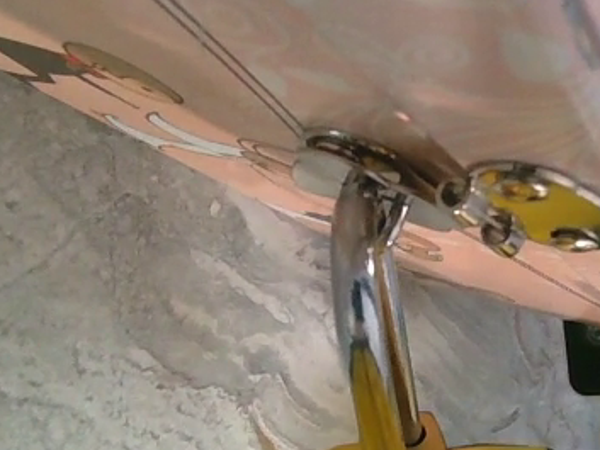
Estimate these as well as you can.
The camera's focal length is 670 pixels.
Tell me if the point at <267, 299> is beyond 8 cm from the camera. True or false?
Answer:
true
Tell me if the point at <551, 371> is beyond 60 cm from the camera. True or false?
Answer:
false
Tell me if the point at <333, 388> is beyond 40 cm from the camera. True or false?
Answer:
false
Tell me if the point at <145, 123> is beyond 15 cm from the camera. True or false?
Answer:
false
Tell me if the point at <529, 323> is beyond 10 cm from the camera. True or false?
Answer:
true
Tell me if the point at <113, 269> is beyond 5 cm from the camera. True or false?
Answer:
true
